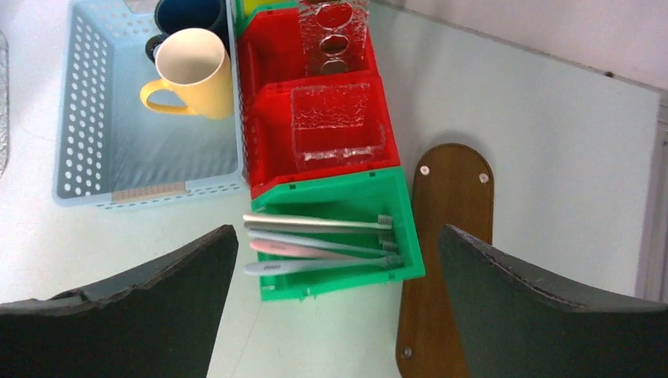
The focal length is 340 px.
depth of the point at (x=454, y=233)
Around 12.7 centimetres.
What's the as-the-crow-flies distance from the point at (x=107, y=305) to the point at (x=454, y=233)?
Around 10.8 centimetres.
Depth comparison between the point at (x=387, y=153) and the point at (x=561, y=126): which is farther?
The point at (x=561, y=126).
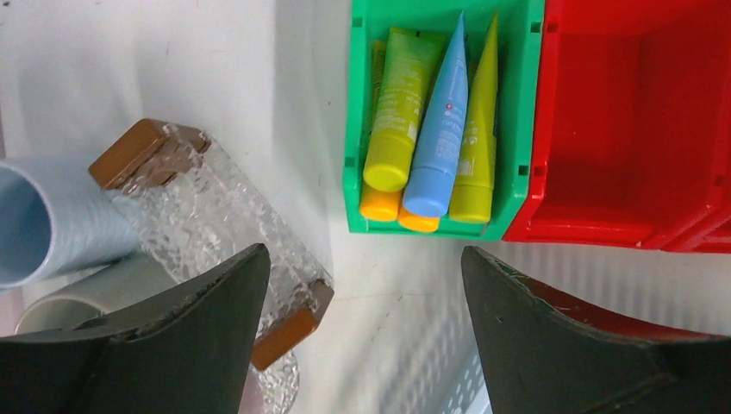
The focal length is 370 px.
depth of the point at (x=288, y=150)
Around 32.5 centimetres.
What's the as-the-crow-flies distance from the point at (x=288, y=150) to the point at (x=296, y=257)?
Around 9.5 centimetres.
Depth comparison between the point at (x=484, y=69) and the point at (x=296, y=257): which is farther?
The point at (x=296, y=257).
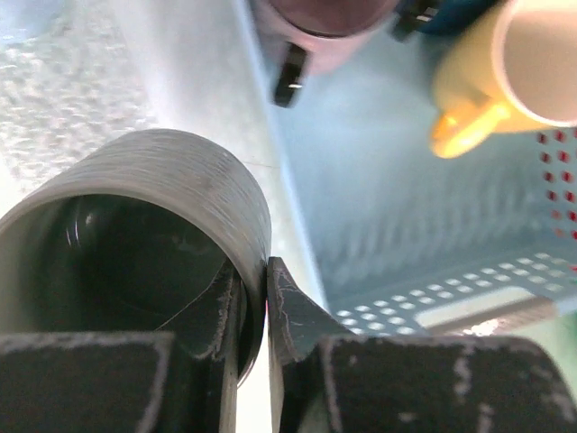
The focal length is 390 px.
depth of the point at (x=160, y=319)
Around 16.9 centimetres.
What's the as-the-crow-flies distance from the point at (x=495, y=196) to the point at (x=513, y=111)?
Around 12.4 centimetres.
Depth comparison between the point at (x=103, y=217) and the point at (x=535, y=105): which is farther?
The point at (x=535, y=105).
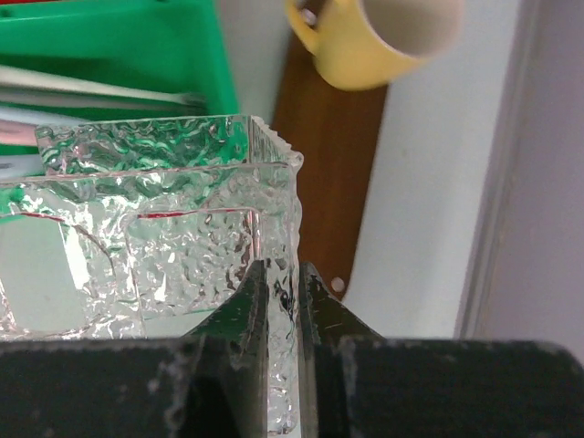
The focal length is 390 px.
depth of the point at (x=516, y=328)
Around 44.0 centimetres.
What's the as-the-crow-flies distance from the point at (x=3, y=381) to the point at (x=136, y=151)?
Around 15.8 centimetres.
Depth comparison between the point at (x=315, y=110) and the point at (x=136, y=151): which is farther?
The point at (x=315, y=110).
